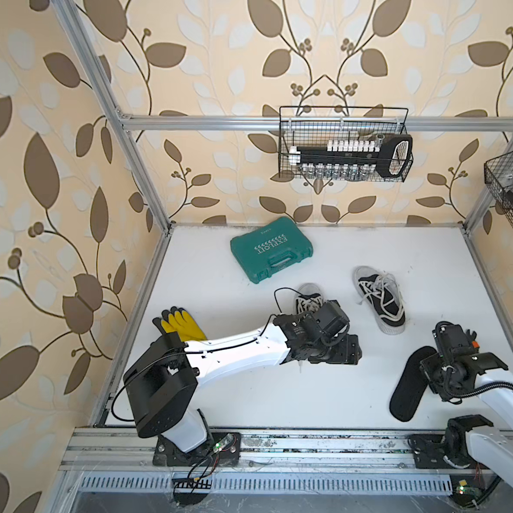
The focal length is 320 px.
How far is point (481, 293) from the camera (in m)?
1.052
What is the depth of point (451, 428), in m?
0.675
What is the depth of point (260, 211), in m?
1.205
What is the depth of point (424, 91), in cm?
87.9
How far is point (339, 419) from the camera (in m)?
0.796
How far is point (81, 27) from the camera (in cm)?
76.1
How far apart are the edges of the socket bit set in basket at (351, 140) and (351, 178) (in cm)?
10.6
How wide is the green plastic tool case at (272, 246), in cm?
24.9
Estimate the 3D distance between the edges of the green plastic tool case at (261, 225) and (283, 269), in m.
0.189
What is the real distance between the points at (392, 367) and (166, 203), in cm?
96.3
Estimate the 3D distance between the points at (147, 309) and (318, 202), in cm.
69.2
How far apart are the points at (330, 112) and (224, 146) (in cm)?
34.3
